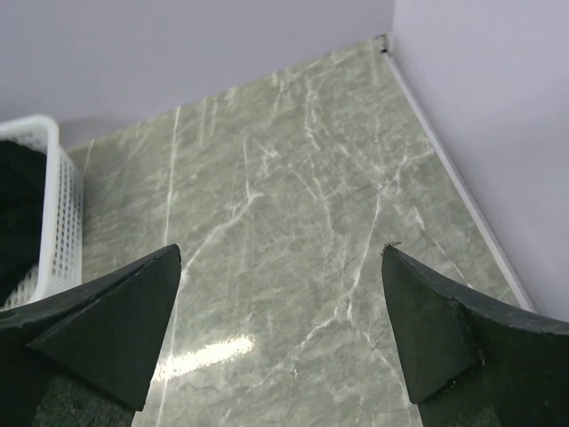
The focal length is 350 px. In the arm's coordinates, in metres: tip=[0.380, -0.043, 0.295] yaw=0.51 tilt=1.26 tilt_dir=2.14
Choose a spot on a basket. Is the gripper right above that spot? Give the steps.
Basket: at (58, 271)
Going straight down, the gripper lands at: (330, 317)
Error right in the picture: about -0.307 m
Error up in the picture: about 0.045 m
Picture right, in the arm's axes = (cos(yaw), sin(yaw)) = (cos(0.51), sin(0.51)) = (0.873, 0.488)
Picture up, in the arm's axes = (-sin(yaw), cos(yaw)) = (-0.488, 0.873)
Move = error right * picture right + error up * picture up = -0.307 * (0.873, 0.488) + 0.045 * (-0.488, 0.873) = (-0.290, -0.111) m
Goal = tip + move = (0.380, -0.043) + (-0.290, -0.111) = (0.090, -0.154) m
Length of the move = sqrt((-0.290)^2 + (-0.111)^2) = 0.311 m
Lined up (within 0.02 m)? 0.311 >= 0.02, so no
